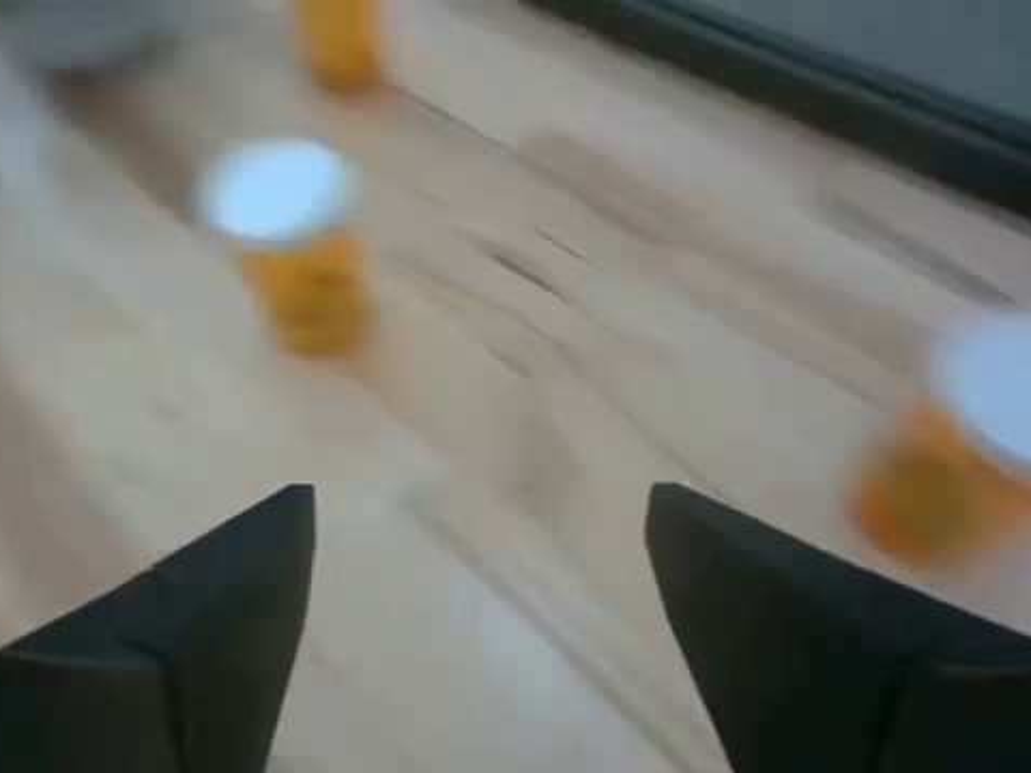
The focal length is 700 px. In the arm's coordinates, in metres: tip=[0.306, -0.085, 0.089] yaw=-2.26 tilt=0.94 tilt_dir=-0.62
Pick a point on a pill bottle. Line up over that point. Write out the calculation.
Pill bottle: pixel (984, 462)
Spot straight below the gripper: (492, 663)
Error right in the picture: about 0.114 m
Error up in the picture: about 0.028 m
Picture right, in the arm's axes = (cos(yaw), sin(yaw)) = (cos(-2.26), sin(-2.26)) = (-0.636, -0.772)
Picture up, in the arm's axes = (-sin(yaw), cos(yaw)) = (0.772, -0.636)
Move = error right * picture right + error up * picture up = 0.114 * (-0.636, -0.772) + 0.028 * (0.772, -0.636) = (-0.051, -0.106) m
Goal = tip + move = (0.306, -0.085) + (-0.051, -0.106) = (0.255, -0.191) m
Length of the move = sqrt((-0.051)^2 + (-0.106)^2) = 0.118 m
Lined up already (within 0.02 m)? 0.118 >= 0.02, so no
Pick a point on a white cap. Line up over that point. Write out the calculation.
White cap: pixel (278, 192)
Spot straight below the gripper: (492, 663)
Error right in the picture: about -0.058 m
Error up in the picture: about 0.127 m
Picture right, in the arm's axes = (cos(yaw), sin(yaw)) = (cos(-2.26), sin(-2.26)) = (-0.636, -0.772)
Picture up, in the arm's axes = (-sin(yaw), cos(yaw)) = (0.772, -0.636)
Move = error right * picture right + error up * picture up = -0.058 * (-0.636, -0.772) + 0.127 * (0.772, -0.636) = (0.135, -0.036) m
Goal = tip + move = (0.306, -0.085) + (0.135, -0.036) = (0.441, -0.121) m
Length of the move = sqrt(0.135^2 + (-0.036)^2) = 0.140 m
Lined up already (within 0.02 m)? 0.140 >= 0.02, so no
